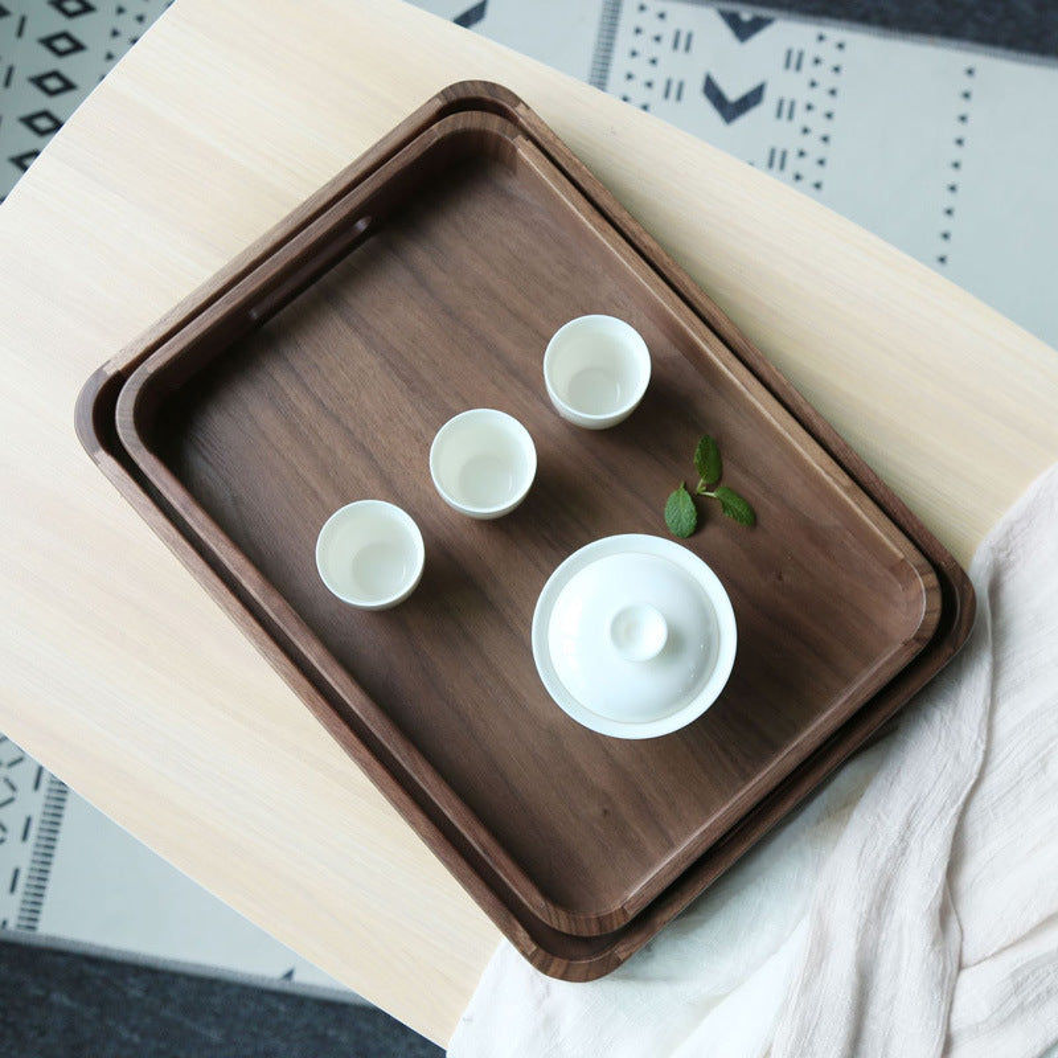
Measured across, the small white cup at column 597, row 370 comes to 55 millimetres.
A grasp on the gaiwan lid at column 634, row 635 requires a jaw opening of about 96 millimetres.
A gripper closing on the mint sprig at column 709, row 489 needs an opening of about 49 millimetres.
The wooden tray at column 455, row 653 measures 285 millimetres across.
